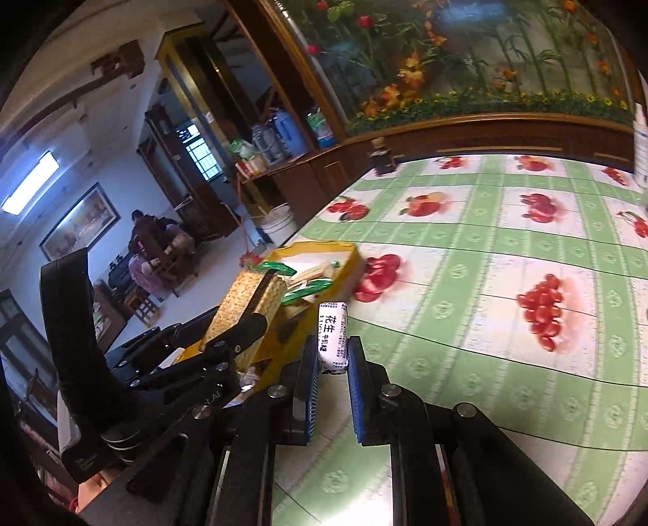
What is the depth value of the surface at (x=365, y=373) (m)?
0.085 m from the camera.
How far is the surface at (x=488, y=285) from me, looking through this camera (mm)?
The camera is 229 mm from the surface at (x=488, y=285).
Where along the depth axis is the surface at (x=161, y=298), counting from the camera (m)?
The surface at (x=161, y=298) sits about 2.962 m away.
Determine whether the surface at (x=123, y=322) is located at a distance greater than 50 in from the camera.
Yes.
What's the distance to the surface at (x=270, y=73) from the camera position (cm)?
It's roughly 116.2 cm from the lens.
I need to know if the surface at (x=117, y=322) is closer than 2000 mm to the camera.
No.
